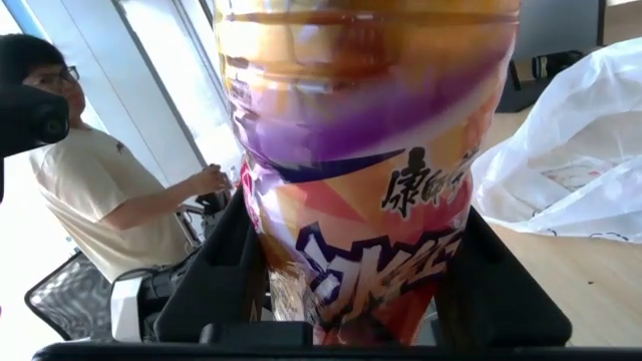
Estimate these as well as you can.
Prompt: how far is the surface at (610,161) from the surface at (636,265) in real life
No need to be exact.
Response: 214 mm

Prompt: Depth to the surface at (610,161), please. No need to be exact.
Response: 443 mm

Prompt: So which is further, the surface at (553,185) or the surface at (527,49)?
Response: the surface at (527,49)

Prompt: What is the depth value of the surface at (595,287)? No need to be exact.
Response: 292 mm

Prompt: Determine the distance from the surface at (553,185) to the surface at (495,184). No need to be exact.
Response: 71 mm

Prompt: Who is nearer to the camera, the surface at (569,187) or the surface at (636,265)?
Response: the surface at (636,265)

